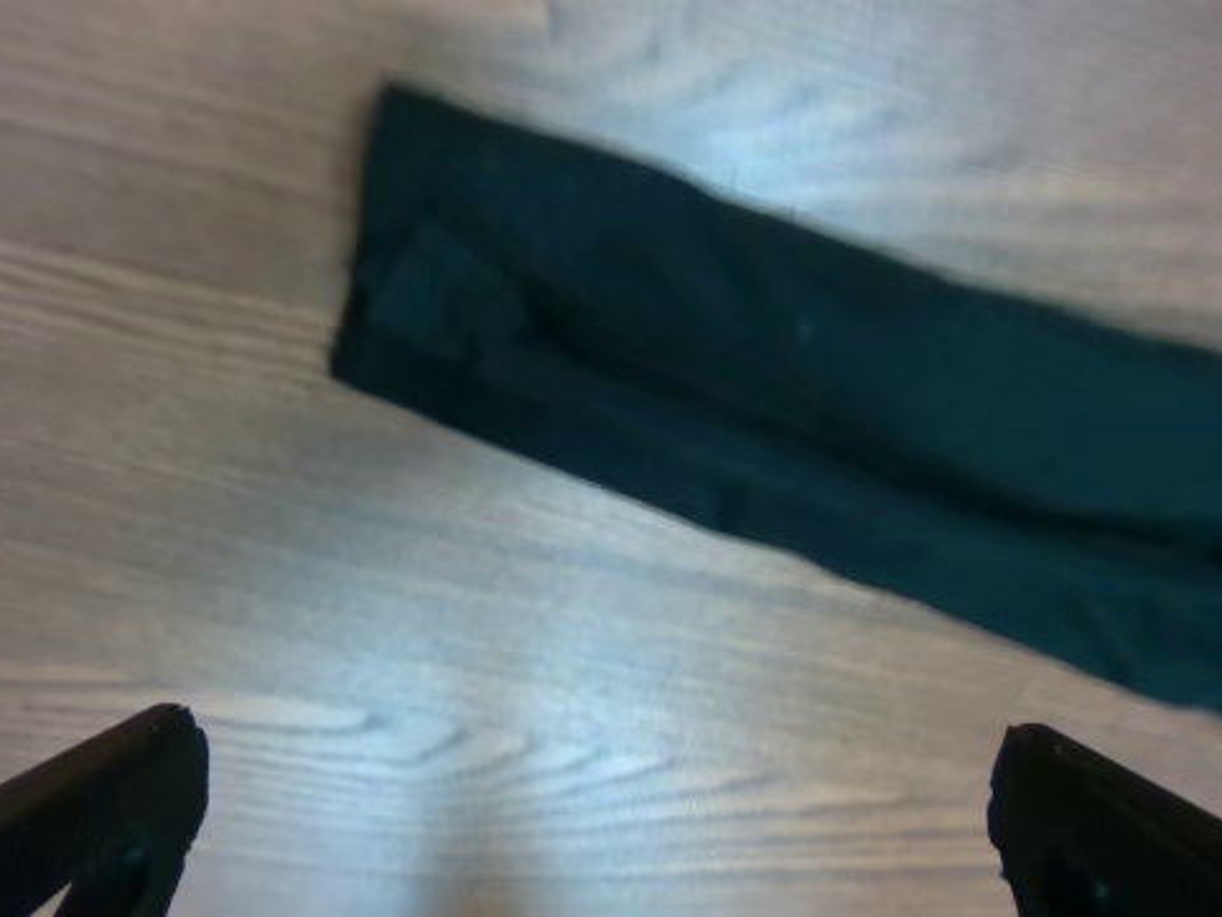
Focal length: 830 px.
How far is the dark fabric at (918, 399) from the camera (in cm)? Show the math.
Physical size ≈ 12.4 cm
Edges: (849, 575), (963, 286)
Size in pixels = √((963 − 849)² + (575 − 286)²) = 311 px
Distance from the camera = focal length × physical size ÷ size in pixels = 830 × 12.4 ÷ 311 = 33.1 cm
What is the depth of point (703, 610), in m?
0.354
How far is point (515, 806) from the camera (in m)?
0.370
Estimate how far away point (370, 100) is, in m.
0.285
